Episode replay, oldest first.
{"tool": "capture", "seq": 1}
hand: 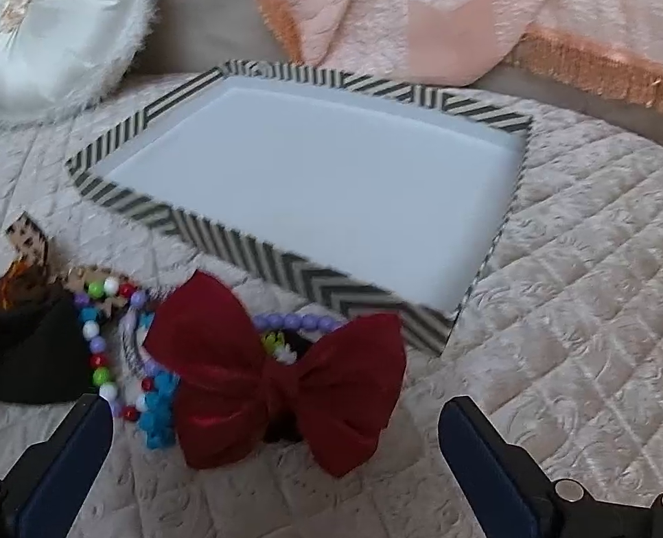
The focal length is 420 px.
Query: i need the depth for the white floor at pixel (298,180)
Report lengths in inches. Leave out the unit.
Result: 12.3
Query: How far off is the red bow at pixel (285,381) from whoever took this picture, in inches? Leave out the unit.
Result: 6.4
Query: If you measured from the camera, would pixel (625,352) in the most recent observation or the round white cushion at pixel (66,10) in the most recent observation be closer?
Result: pixel (625,352) in the most recent observation
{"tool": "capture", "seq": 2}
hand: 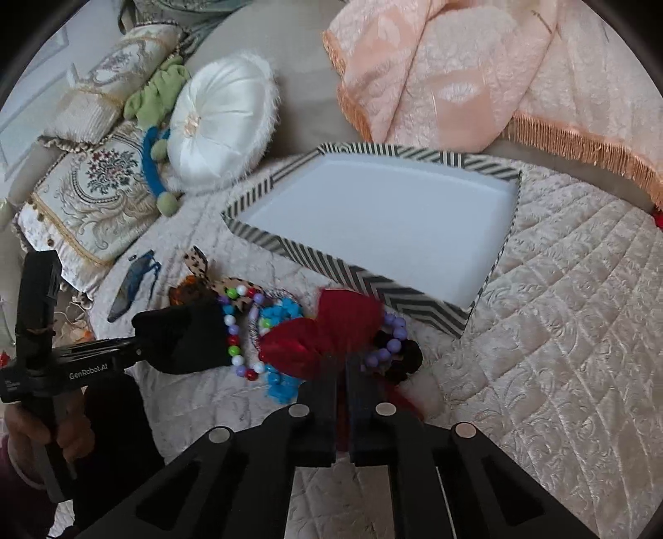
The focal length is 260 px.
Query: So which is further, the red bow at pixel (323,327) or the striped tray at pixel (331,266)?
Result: striped tray
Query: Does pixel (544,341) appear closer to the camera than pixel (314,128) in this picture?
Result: yep
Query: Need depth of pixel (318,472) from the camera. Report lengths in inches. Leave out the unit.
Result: 5.1
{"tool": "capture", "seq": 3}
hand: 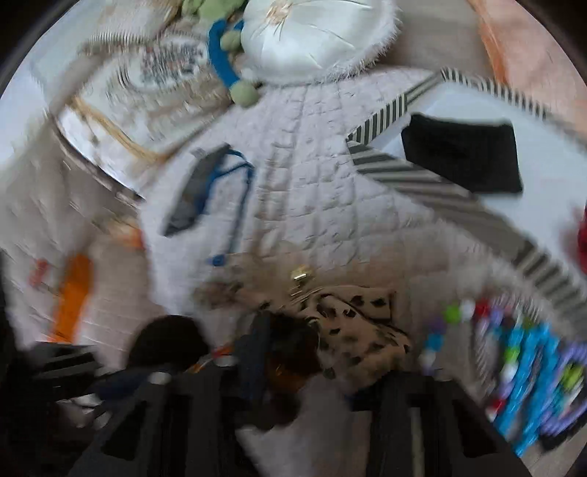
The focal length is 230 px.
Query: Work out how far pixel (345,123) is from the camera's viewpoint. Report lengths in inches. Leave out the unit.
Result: 8.9
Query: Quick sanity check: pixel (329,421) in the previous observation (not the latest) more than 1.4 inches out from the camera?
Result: yep
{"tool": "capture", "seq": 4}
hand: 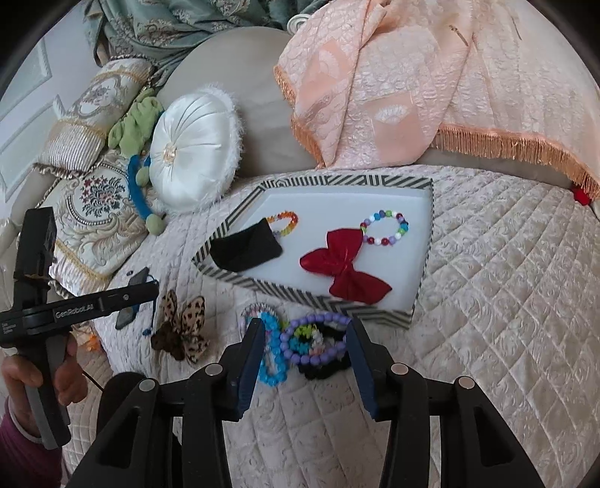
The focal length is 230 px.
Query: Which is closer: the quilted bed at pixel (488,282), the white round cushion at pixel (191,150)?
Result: quilted bed
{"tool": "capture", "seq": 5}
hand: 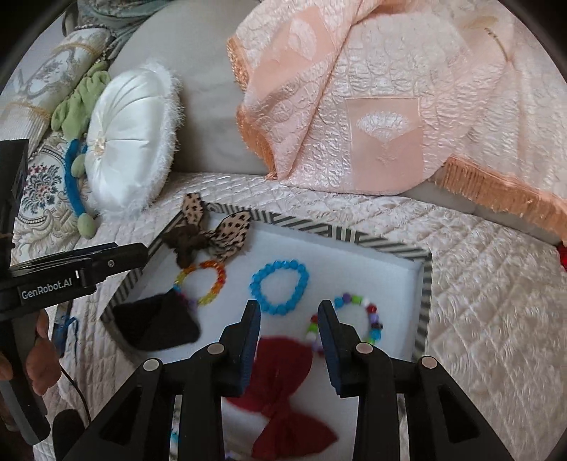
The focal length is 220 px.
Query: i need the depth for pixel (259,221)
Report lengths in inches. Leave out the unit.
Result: 10.7
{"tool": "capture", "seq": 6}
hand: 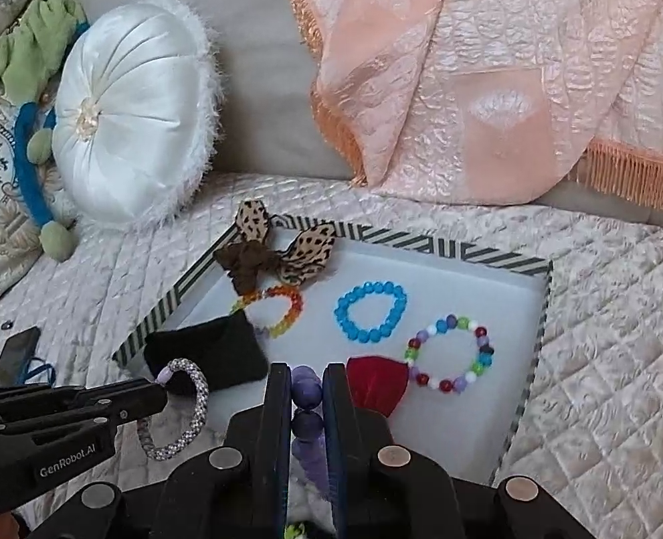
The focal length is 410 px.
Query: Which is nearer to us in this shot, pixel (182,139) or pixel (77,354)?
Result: pixel (77,354)
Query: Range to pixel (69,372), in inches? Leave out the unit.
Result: 14.8
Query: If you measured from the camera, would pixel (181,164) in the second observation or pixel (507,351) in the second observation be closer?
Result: pixel (507,351) in the second observation
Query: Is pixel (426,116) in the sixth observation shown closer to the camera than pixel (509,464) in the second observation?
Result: nope
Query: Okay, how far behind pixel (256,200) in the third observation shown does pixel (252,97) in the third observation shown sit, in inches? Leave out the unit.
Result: 7.3
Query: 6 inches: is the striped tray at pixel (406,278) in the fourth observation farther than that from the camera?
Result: yep
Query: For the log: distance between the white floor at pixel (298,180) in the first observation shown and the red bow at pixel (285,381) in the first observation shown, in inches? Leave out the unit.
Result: 7.3
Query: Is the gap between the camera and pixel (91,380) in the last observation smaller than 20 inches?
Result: yep
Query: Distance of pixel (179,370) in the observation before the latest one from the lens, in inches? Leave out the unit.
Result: 2.7
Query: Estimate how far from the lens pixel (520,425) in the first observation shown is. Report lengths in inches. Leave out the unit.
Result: 7.0
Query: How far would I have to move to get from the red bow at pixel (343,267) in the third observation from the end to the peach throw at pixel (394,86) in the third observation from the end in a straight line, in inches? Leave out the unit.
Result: 14.0
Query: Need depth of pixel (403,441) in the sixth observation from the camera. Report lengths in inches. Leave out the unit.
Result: 10.3
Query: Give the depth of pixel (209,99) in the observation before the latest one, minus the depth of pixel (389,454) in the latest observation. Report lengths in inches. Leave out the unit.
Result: 10.1
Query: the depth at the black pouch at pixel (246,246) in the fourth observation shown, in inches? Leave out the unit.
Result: 12.7
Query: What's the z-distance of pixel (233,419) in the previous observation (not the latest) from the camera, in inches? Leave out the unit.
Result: 5.8
